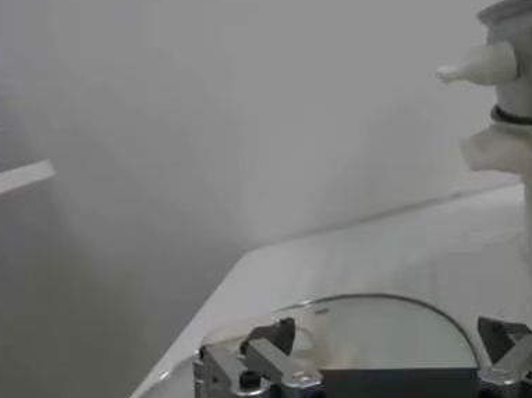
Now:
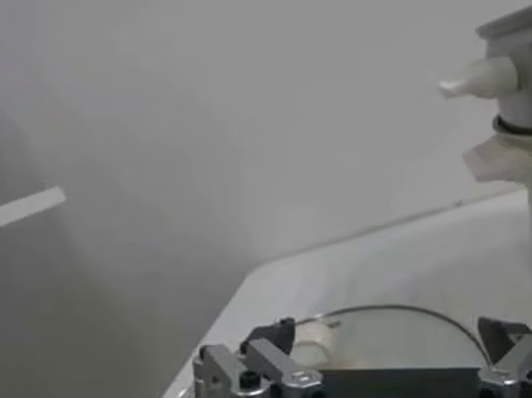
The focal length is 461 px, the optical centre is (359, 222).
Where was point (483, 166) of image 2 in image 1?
[479, 155]
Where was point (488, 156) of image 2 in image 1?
[484, 145]
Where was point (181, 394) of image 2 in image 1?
[163, 376]
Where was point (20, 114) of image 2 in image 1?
[13, 87]
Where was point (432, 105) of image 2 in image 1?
[432, 93]
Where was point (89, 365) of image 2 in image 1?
[78, 343]
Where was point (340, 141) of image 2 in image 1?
[338, 127]
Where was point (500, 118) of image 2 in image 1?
[498, 108]
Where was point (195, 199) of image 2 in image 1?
[189, 181]
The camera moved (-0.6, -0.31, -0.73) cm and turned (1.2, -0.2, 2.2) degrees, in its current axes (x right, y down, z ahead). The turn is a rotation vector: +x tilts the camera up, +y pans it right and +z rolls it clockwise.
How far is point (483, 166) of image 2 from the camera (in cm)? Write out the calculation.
Same point in image 1: (479, 155)
Lens distortion: small
Corrected for the turn = (479, 155) rotated by (-1.2, 0.2, -2.2) degrees = (478, 160)
Disparity in y = 160 - 166 = -6 px, too small to triangulate
Estimated depth ≈ 32.3 cm
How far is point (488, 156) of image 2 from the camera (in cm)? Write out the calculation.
Same point in image 1: (484, 145)
Lens distortion: small
Corrected for the turn = (484, 145) rotated by (-1.2, 0.2, -2.2) degrees = (482, 150)
Disparity in x = 482 - 488 = -6 px, too small to triangulate
Estimated depth ≈ 32.8 cm
